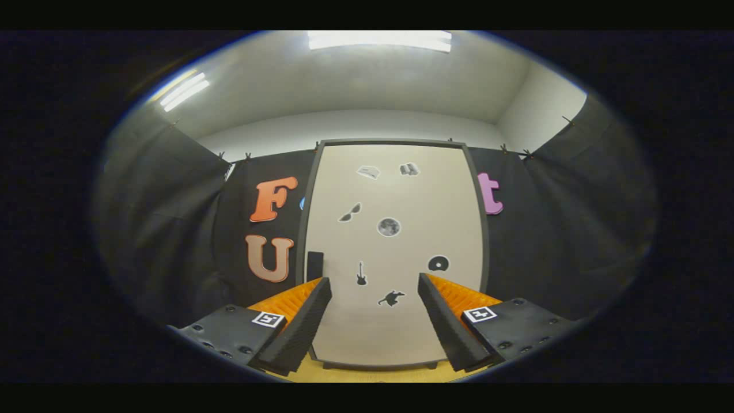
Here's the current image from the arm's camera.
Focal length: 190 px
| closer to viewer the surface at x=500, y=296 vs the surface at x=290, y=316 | The surface at x=290, y=316 |
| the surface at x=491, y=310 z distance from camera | 0.064 meters |
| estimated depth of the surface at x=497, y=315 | 0.058 meters |
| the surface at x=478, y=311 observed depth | 0.067 meters |
